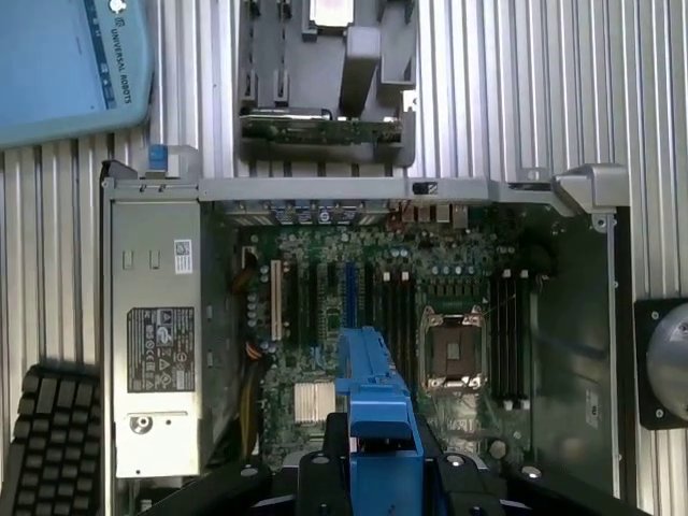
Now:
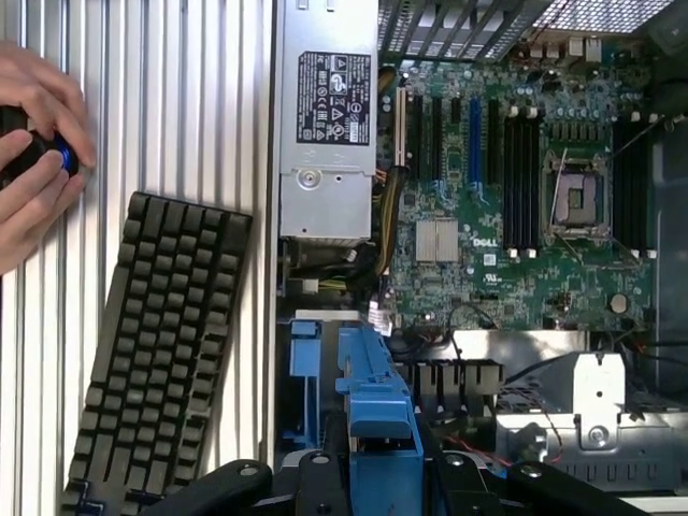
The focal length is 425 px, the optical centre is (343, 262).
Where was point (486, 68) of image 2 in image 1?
[363, 229]
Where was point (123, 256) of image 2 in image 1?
[18, 433]
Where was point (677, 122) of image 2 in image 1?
[545, 279]
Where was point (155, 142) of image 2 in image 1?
[52, 313]
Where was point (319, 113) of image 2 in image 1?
[148, 364]
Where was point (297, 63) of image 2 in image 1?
[125, 320]
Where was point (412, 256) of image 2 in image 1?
[294, 415]
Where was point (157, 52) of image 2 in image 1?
[51, 227]
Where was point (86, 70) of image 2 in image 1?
out of view
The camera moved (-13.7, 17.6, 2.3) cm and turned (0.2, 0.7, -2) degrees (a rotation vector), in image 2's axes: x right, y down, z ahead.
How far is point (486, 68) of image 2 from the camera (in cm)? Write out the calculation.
Same point in image 1: (363, 229)
Lens distortion: small
Without the rotation = (363, 229) rotated by (-0.2, -0.7, 2) degrees = (359, 231)
Disparity in y = 231 − 68 = 163 px
Pixels from centre = 231 − 262 = -31 px
Depth = (focal length × move down − pixels from centre × move ahead) ÷ disparity = (425 × 17.6 − (-31) × 2.3) ÷ 163 = (7480 − (-71.3)) ÷ 163 = 7551.3 ÷ 163 = 46.3 cm
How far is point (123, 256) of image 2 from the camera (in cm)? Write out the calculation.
Same point in image 1: (18, 433)
Lens distortion: small
Without the rotation = (18, 433) rotated by (-0.2, -0.7, 2) degrees = (3, 425)
Disparity in y = 425 − 256 = 169 px
Pixels from centre = 425 − 262 = 163 px
Depth = (focal length × move down − pixels from centre × move ahead) ÷ disparity = (425 × 17.6 − 163 × 2.3) ÷ 169 = (7480 − 374.9) ÷ 169 = 7105.1 ÷ 169 = 42.0 cm
